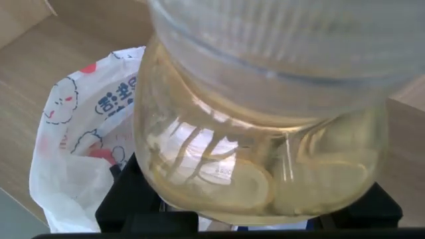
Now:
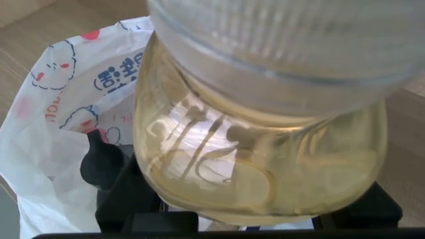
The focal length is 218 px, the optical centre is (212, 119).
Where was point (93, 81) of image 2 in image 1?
[95, 108]
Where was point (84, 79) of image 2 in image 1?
[86, 107]
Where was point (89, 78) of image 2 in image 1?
[90, 106]
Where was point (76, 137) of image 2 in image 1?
[87, 160]
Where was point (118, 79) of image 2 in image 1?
[116, 102]
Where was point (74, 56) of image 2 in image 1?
[76, 90]
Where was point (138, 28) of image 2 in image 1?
[130, 56]
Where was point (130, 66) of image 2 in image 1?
[125, 89]
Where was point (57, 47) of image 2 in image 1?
[61, 84]
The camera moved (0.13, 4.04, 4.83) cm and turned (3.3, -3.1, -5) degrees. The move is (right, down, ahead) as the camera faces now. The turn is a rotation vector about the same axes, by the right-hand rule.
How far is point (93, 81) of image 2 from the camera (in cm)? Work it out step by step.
In image 1: (95, 108)
Lens distortion: small
Without the rotation = (95, 108) rotated by (-3.3, 3.1, 5) degrees = (111, 111)
Shift in y = 111 - 81 = 30 px
Pixels from centre = 111 - 119 = -8 px
Depth = (focal length * move down - pixels from centre * move ahead) / shift = (218 * 4.04 - (-8) * 4.83) / 30 = (880.72 - (-38.64)) / 30 = 919.36 / 30 = 30.6 cm
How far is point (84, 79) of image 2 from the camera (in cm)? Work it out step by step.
In image 1: (86, 107)
Lens distortion: small
Without the rotation = (86, 107) rotated by (-3.3, 3.1, 5) degrees = (103, 110)
Shift in y = 110 - 79 = 31 px
Pixels from centre = 110 - 119 = -9 px
Depth = (focal length * move down - pixels from centre * move ahead) / shift = (218 * 4.04 - (-9) * 4.83) / 31 = (880.72 - (-43.47)) / 31 = 924.19 / 31 = 29.8 cm
